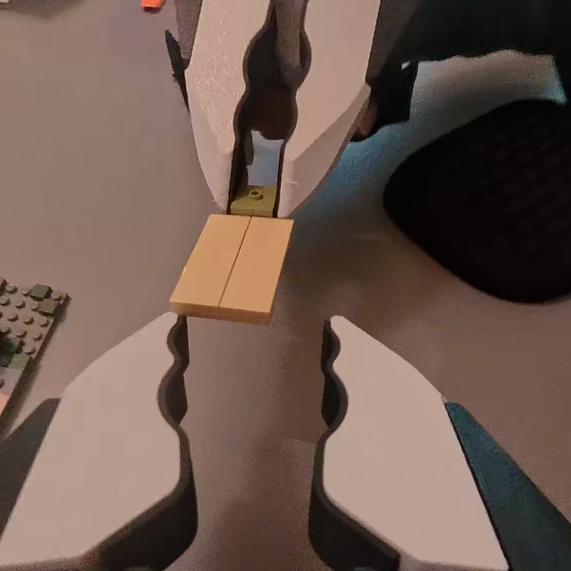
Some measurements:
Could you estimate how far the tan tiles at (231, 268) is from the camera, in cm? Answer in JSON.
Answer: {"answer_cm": 14.4}
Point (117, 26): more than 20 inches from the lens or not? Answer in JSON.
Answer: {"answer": false}
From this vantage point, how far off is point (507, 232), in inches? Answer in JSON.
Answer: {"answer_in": 10.0}
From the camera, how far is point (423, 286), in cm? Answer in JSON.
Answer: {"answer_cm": 24.8}
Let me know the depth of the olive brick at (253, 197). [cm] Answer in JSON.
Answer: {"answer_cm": 16.9}
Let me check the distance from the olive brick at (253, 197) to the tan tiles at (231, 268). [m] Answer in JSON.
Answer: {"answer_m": 0.037}
